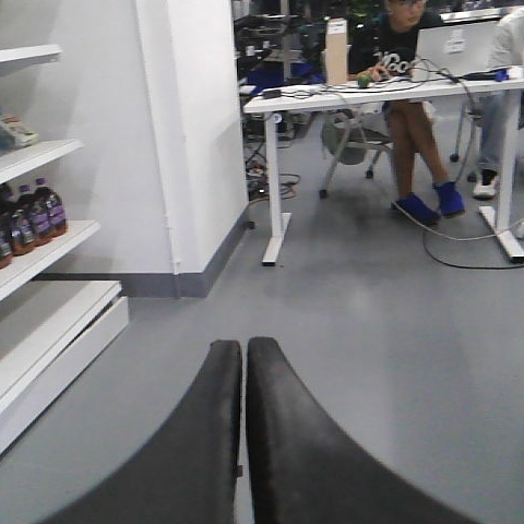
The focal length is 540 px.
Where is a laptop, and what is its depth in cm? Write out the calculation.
Location: (460, 49)
Edge pixels: (416, 56), (491, 46)
Size in the image = sqrt((491 - 416)^2 + (56 - 46)^2) = 76 px
Physical size: about 31.5 cm
Depth = focal length * physical size / size in the image = 540 * 31.5 / 76 = 223.8 cm
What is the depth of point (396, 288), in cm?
215.0
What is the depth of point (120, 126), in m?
2.028
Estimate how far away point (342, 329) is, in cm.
191.1
